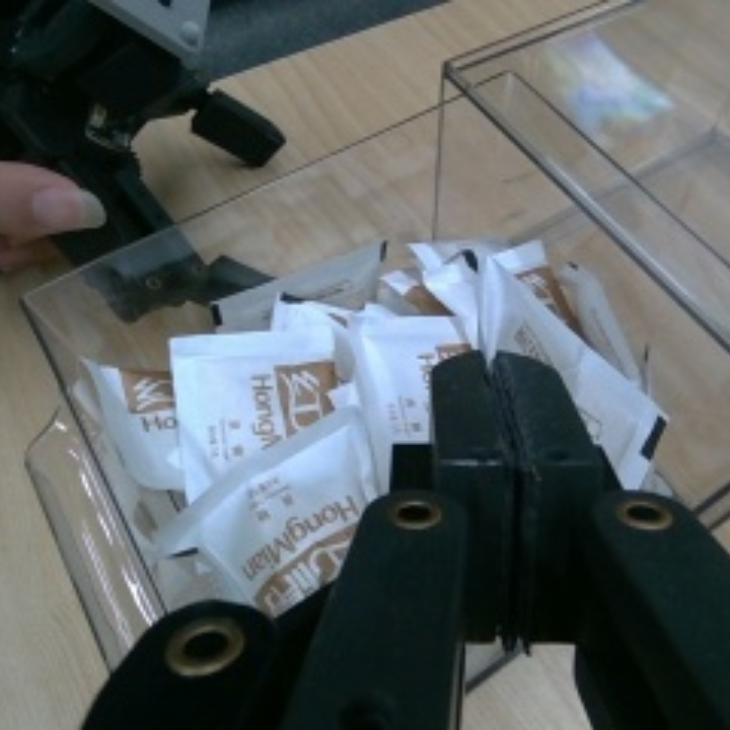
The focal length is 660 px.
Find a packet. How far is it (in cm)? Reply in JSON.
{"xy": [269, 524], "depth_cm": 17.5}
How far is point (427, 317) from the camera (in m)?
0.22
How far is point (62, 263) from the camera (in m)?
0.30
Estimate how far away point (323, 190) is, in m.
0.21
